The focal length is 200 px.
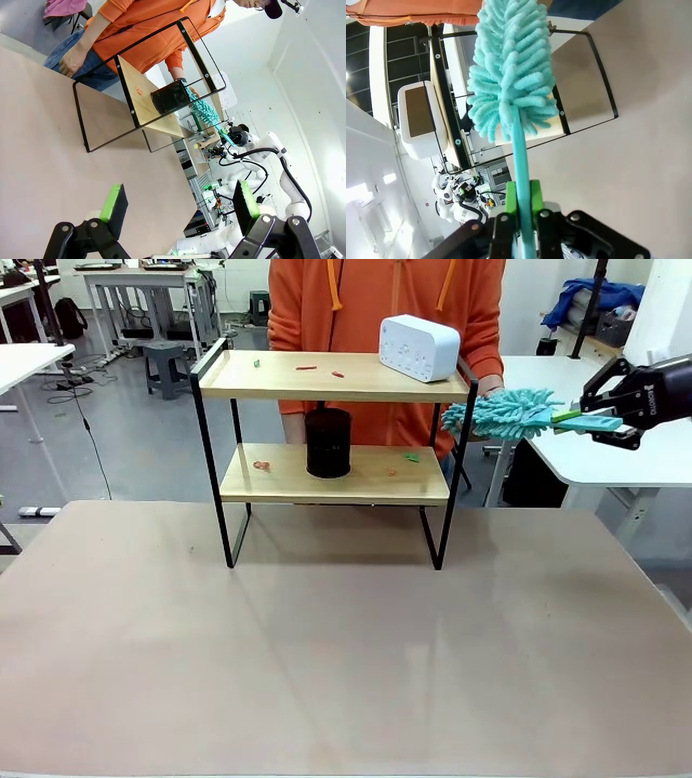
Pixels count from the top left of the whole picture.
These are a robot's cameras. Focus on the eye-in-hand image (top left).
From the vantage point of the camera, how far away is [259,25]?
7.127 feet

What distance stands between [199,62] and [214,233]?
87.2cm

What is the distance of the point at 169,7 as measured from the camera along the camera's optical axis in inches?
22.23

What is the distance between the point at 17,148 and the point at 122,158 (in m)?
0.357

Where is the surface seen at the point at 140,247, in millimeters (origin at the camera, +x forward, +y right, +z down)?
(466, -90, 316)

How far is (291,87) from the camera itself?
9.785ft

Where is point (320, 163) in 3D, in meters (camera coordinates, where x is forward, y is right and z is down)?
(2.852, 2.707, 0.568)

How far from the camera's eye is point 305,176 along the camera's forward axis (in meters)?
3.211

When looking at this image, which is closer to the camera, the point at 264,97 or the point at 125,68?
the point at 125,68

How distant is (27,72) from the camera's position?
33.3 cm

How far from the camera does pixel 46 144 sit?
33.5cm

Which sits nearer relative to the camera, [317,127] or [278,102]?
[317,127]

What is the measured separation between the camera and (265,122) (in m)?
3.601

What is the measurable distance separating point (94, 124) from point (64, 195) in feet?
0.826

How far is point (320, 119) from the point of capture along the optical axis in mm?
2384

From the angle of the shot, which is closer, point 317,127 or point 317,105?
point 317,105

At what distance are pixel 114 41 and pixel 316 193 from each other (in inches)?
168.10
